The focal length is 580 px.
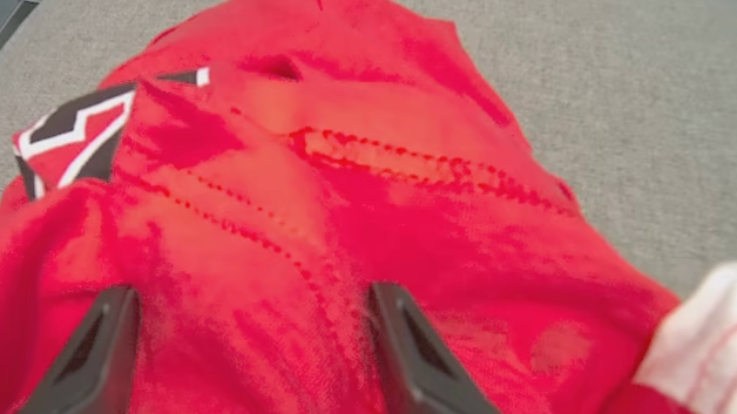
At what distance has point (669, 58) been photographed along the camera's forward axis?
263mm

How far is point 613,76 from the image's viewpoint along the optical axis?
0.25 m

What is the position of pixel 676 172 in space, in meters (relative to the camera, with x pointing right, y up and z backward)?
(0.108, 0.012, -0.227)

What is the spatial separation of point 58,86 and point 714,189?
248 mm

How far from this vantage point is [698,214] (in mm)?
217

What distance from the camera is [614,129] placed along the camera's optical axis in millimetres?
237

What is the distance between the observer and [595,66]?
25.6 cm

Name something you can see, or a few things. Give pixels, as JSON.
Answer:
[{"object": "garment", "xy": [278, 163]}]

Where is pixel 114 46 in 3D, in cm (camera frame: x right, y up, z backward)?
(-10.8, 6.9, -23.8)

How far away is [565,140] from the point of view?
0.760ft

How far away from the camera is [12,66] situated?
232 mm

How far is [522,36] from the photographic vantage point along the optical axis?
10.42 inches
